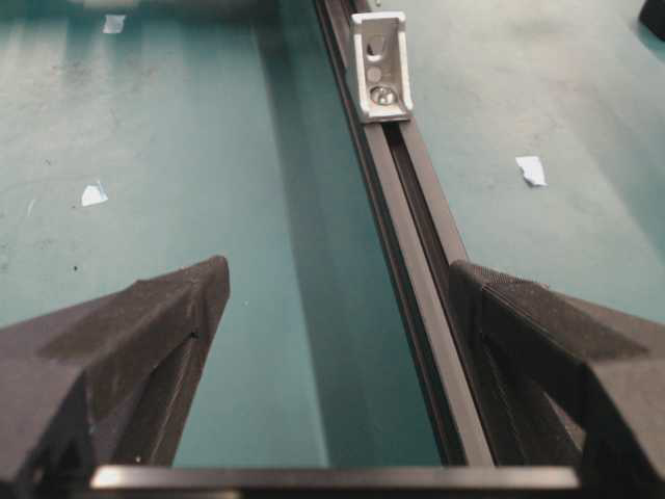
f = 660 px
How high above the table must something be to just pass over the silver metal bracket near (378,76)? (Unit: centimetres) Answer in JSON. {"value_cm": 6.3}
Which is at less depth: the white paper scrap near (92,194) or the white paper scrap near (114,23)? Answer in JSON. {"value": "white paper scrap near (92,194)"}
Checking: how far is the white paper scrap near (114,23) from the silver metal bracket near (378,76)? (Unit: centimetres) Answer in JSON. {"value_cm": 16.4}
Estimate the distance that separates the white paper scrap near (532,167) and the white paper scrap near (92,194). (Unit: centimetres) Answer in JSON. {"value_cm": 17.9}
